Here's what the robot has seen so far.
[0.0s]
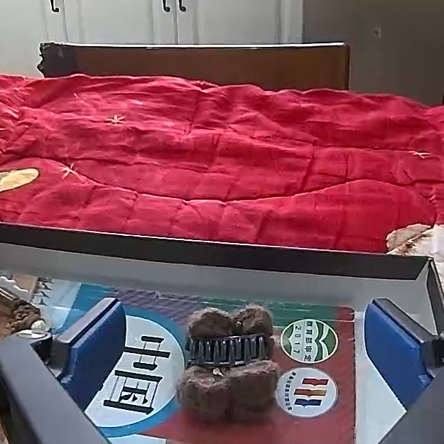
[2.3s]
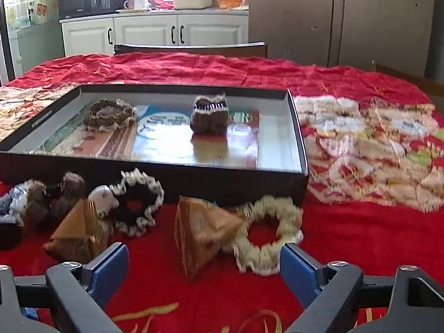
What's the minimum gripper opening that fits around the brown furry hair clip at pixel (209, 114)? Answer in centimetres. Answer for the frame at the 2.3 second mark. 4.5 centimeters.
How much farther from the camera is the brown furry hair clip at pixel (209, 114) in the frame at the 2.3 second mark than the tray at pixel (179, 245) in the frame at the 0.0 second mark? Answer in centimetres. 7.9 centimeters.
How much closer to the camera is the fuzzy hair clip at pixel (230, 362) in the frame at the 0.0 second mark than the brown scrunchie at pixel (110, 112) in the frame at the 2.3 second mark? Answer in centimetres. 20.0 centimeters.
